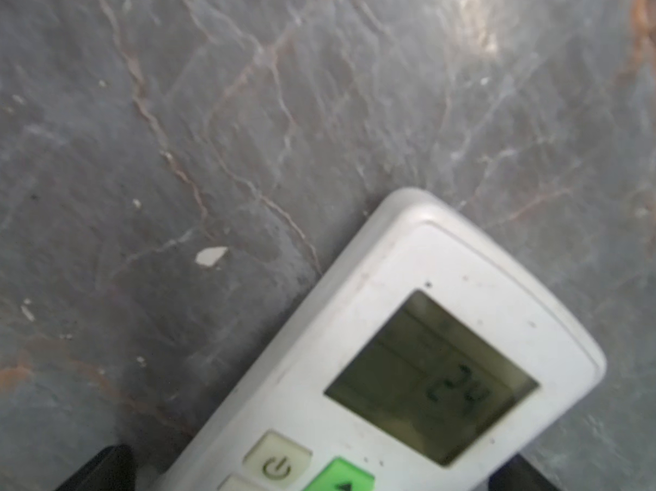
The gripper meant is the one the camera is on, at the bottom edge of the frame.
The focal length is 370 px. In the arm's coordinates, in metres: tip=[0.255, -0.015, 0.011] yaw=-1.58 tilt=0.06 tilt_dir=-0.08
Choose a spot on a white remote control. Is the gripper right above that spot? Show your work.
White remote control: pixel (429, 358)
Going straight down, the gripper lands at: (307, 466)
Gap right in the image ≈ 0.023 m
Gap up in the image ≈ 0.040 m
Image right, in the arm's axes = (cos(yaw), sin(yaw)) = (cos(-1.58), sin(-1.58)) = (-0.009, -1.000)
Image up, in the arm's axes = (-sin(yaw), cos(yaw)) = (1.000, -0.009)
Move = gap right × image right + gap up × image up = 0.023 × (-0.009, -1.000) + 0.040 × (1.000, -0.009) = (0.040, -0.023) m
New position = tip + move = (0.255, -0.015) + (0.040, -0.023) = (0.295, -0.038) m
Length of the move = √(0.040² + (-0.023)²) = 0.046 m
Lined up (within 0.02 m)? 0.046 ≥ 0.02, so no
